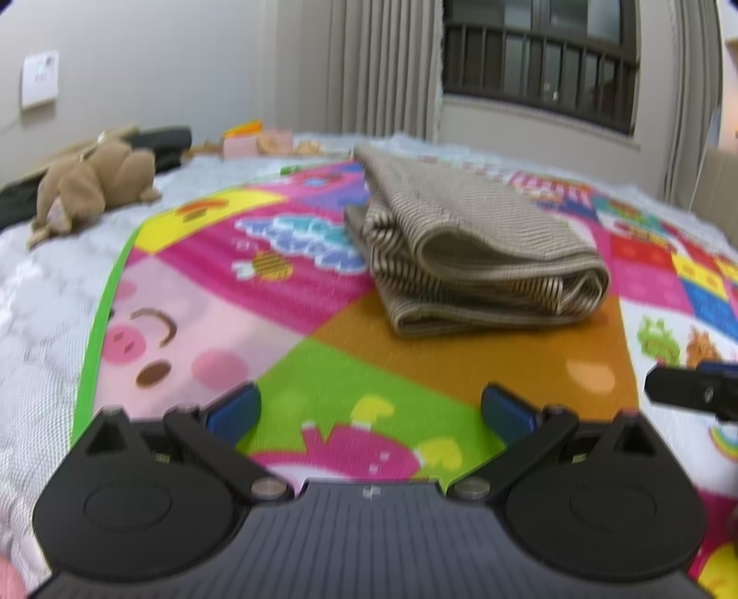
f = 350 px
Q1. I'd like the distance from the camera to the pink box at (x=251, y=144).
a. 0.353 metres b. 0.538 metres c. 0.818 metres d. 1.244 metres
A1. c

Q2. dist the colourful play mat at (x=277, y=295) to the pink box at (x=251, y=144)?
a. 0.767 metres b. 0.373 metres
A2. a

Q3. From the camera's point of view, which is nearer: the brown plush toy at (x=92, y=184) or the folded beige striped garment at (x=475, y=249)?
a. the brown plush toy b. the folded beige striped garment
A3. b

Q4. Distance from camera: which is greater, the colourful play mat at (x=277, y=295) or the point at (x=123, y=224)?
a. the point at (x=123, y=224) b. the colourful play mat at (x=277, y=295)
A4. a

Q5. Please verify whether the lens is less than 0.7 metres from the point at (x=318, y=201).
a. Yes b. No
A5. a

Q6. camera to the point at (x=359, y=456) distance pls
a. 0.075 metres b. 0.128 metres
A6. b

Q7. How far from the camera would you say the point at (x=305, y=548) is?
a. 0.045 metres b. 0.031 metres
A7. a

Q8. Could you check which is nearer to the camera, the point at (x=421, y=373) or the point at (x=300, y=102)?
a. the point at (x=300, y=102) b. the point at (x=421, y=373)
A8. b

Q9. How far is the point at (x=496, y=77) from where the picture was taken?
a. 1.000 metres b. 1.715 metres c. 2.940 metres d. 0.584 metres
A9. b

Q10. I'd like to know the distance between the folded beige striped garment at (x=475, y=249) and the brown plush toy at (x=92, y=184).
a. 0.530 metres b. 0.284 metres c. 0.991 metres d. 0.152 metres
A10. a

